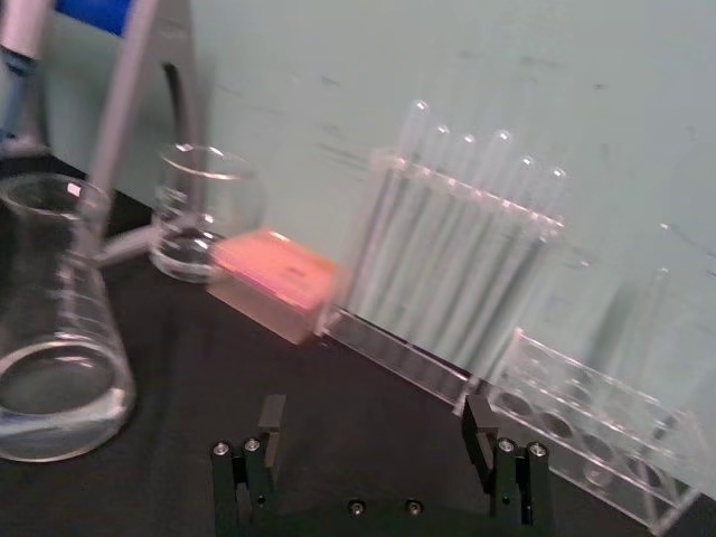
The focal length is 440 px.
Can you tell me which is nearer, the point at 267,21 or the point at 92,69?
the point at 267,21

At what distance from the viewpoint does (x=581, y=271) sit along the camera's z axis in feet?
1.251

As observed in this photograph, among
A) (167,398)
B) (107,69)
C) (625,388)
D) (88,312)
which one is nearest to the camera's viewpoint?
(88,312)

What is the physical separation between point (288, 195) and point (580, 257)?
0.296 meters

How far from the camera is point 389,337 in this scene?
46.4 cm

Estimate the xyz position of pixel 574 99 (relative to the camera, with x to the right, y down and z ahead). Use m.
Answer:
(0.173, -0.134, 0.344)

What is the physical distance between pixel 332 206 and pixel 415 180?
9.7 cm

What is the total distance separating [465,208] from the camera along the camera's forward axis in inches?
15.76

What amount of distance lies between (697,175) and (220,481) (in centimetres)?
38.0

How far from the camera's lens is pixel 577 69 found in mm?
338

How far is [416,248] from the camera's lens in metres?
0.436

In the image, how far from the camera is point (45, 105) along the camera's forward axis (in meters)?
0.605

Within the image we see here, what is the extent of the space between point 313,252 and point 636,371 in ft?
1.065

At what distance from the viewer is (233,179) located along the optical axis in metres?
0.410

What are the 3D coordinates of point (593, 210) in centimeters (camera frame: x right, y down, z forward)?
(19.8, -4.8, 36.3)

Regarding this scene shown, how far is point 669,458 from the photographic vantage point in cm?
37.5

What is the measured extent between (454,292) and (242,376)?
0.703 ft

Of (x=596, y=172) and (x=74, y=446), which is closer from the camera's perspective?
(x=74, y=446)

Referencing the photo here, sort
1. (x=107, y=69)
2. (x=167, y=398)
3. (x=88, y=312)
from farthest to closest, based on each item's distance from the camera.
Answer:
(x=107, y=69) → (x=167, y=398) → (x=88, y=312)

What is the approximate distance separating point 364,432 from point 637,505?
0.750 feet

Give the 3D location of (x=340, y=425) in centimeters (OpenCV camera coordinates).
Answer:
(-1.1, 12.3, 34.5)

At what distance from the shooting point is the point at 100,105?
56.5 cm

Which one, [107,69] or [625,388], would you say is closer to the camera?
[625,388]
